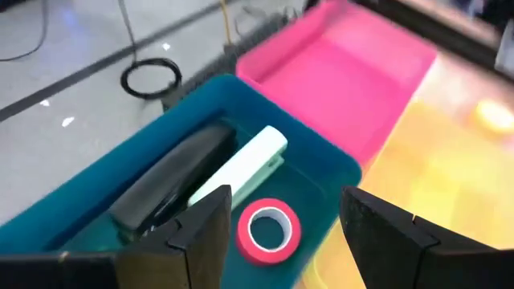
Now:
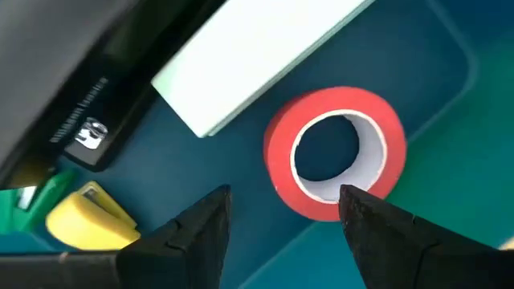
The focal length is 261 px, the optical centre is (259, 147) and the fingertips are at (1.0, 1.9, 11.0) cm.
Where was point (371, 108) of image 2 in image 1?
[282, 207]
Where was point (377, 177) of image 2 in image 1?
[288, 240]
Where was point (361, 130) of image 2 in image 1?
[280, 221]
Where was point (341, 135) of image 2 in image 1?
[273, 226]
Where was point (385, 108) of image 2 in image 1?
[288, 208]
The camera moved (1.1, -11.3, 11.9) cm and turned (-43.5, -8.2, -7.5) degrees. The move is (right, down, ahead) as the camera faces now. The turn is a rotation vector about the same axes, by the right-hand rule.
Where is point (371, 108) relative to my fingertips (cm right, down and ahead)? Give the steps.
In image 1: (282, 207)
Lens distortion: small
With the camera's turn undone = (282, 207) rotated by (43.5, 8.2, 7.5) degrees = (333, -2)
Disparity in y = -2 - 108 = -110 px
Pixels from centre = -2 - 147 = -149 px
Depth = (focal length * move down - pixels from centre * move ahead) / disparity = (261 * (-11.3) - (-149) * 11.9) / (-110) = (-2949.3 - (-1773.1)) / (-110) = -1176.2 / (-110) = 10.7 cm
Right of the camera = (x - centre x) * depth / focal length = (371 - 259) * 10.7 / 261 = 4.6 cm
Down from the camera = (y - centre y) * depth / focal length = (108 - 147) * 10.7 / 261 = -1.6 cm
Offset = (right, down, depth) - fingertips = (4.6, -1.6, 10.7) - (1.0, 1.9, 11.0) = (3.6, -3.5, -0.3) cm
Would the fingertips close on that exact spot? no
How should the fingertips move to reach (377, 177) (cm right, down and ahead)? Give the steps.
In image 1: (288, 240)
Lens distortion: small
With the camera's turn undone = (288, 240) rotated by (43.5, 8.2, 7.5) degrees = (331, 38)
Disparity in y = 38 - 177 = -139 px
Pixels from centre = 38 - 147 = -109 px
Depth = (focal length * move down - pixels from centre * move ahead) / disparity = (261 * (-11.3) - (-109) * 11.9) / (-139) = (-2949.3 - (-1297.1)) / (-139) = -1652.2 / (-139) = 11.9 cm
Right of the camera = (x - centre x) * depth / focal length = (377 - 259) * 11.9 / 261 = 5.4 cm
Down from the camera = (y - centre y) * depth / focal length = (177 - 147) * 11.9 / 261 = 1.4 cm
Offset = (right, down, depth) - fingertips = (5.4, 1.4, 11.9) - (1.0, 1.9, 11.0) = (4.4, -0.5, 0.9) cm
Would the fingertips close on that exact spot? maybe
